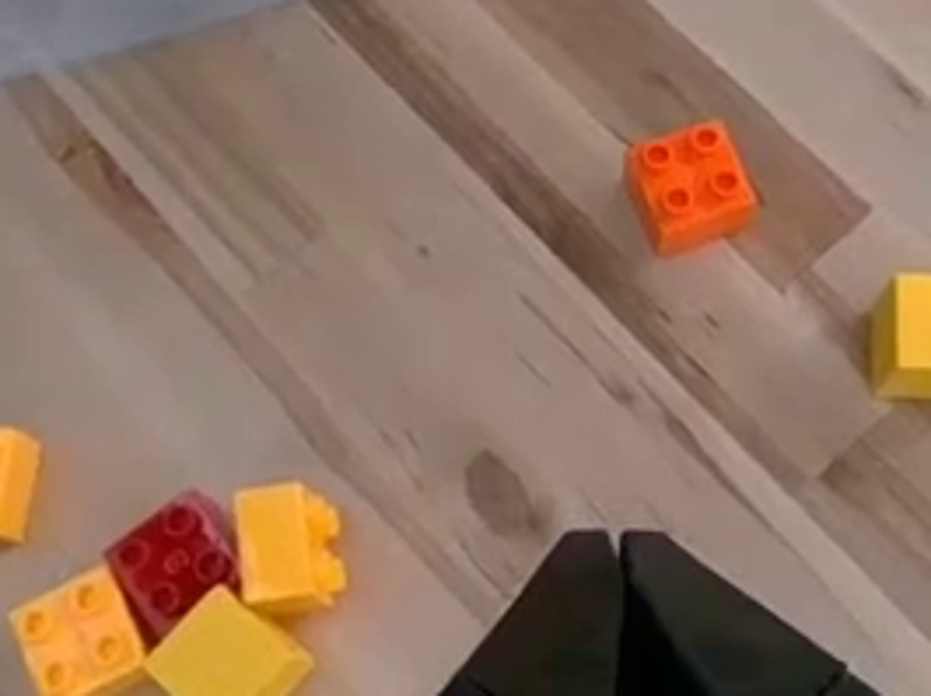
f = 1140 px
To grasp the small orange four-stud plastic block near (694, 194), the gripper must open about 34 mm.
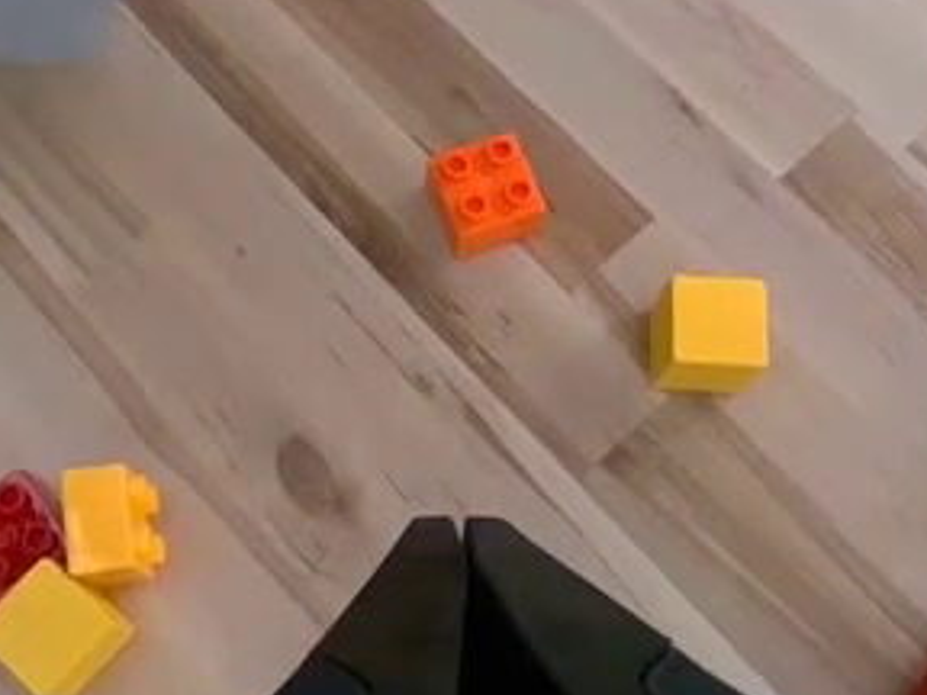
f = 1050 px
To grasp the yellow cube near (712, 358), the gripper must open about 35 mm.
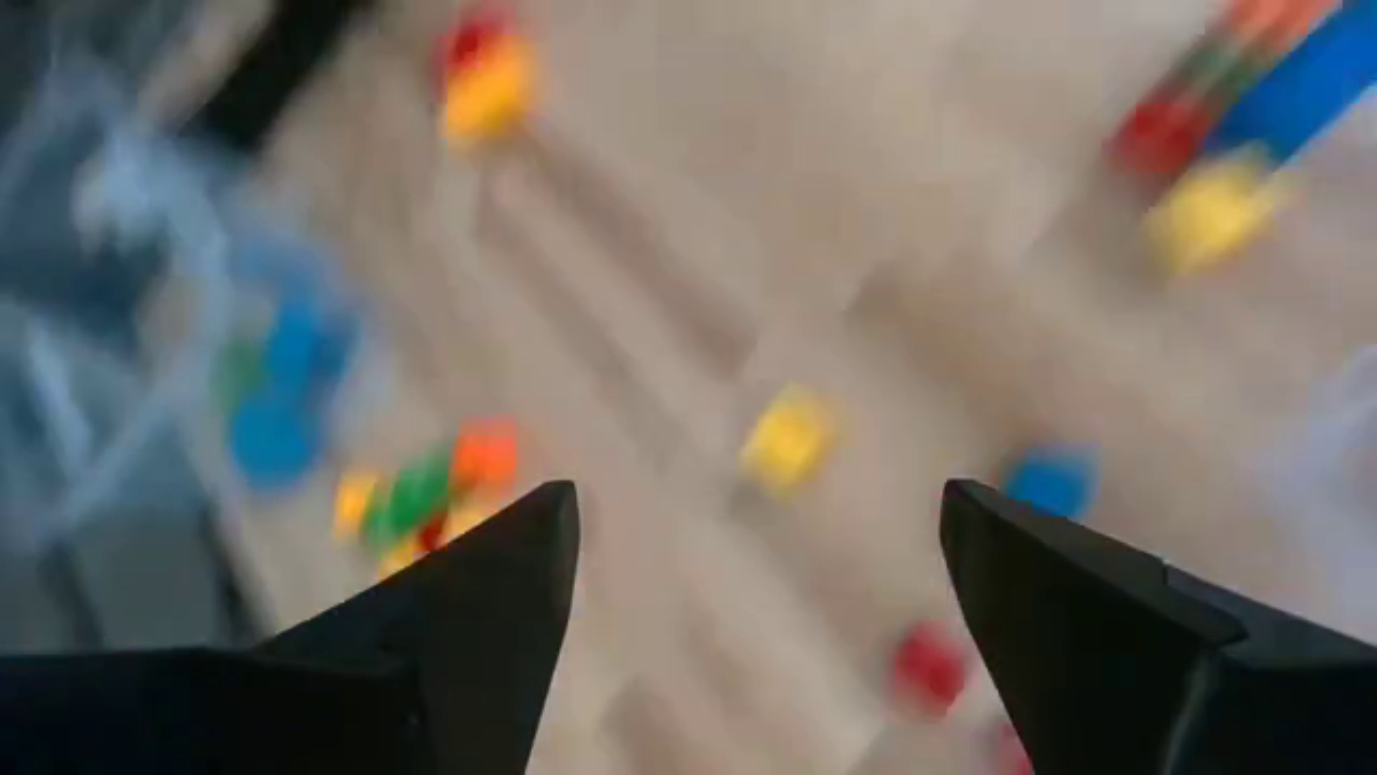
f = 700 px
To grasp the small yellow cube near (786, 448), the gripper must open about 40 mm.
